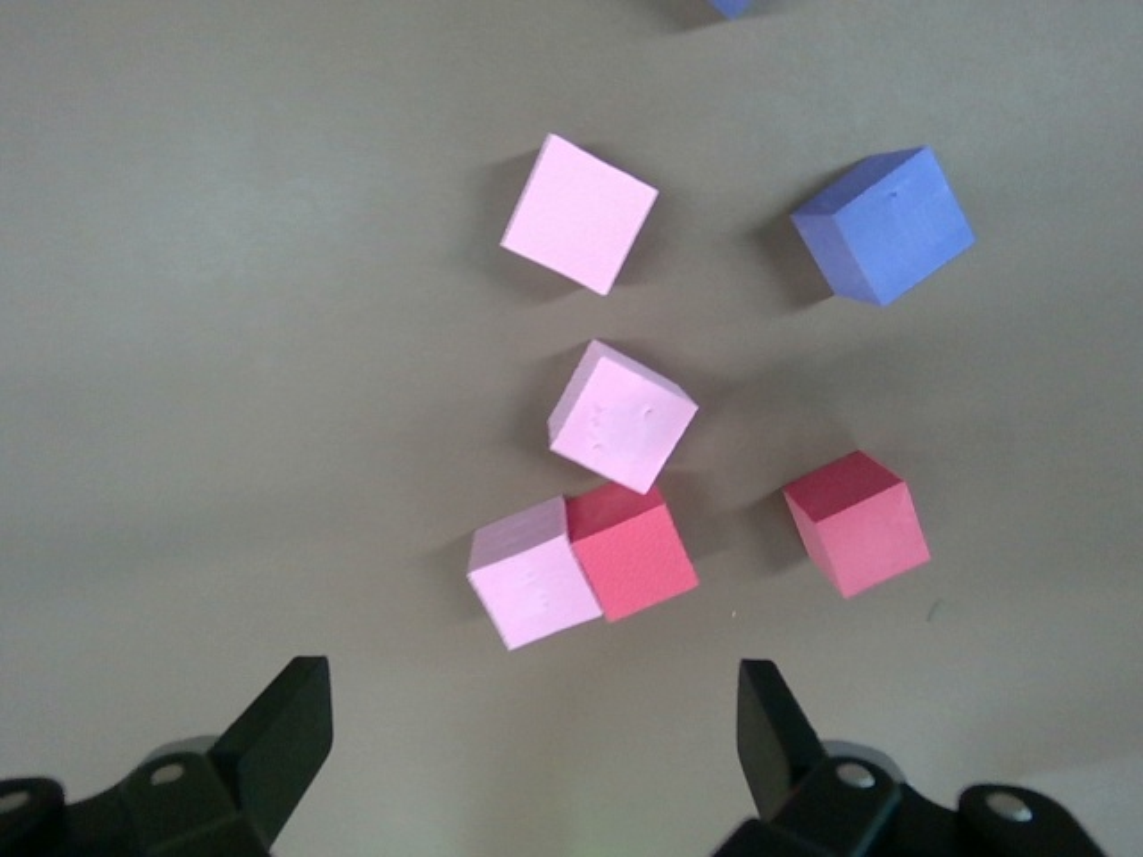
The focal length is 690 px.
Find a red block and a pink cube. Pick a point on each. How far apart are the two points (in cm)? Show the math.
Red block: at (629, 549), depth ≈ 41.3 cm
Pink cube: at (620, 418), depth ≈ 38.9 cm
Offset across the image ≈ 7.7 cm
Depth offset = 41.3 − 38.9 = 2.4 cm
Distance = √(offset across the image² + depth offset²) = √(7.7² + 2.4²) = 8.1 cm
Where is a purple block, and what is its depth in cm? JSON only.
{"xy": [886, 224], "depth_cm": 36.4}
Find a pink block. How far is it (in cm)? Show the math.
Pixel: (581, 209)
Edge pixels: (525, 189), (632, 241)
Size in pixels = √((632 − 525)² + (241 − 189)²) = 119 px
Physical size ≈ 6.1 cm
Distance from the camera = focal length × physical size / size in pixels = 690 × 6.1 / 119 = 35.4 cm
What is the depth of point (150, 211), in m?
0.397
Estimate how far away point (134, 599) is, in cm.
46.9
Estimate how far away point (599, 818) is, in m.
0.551
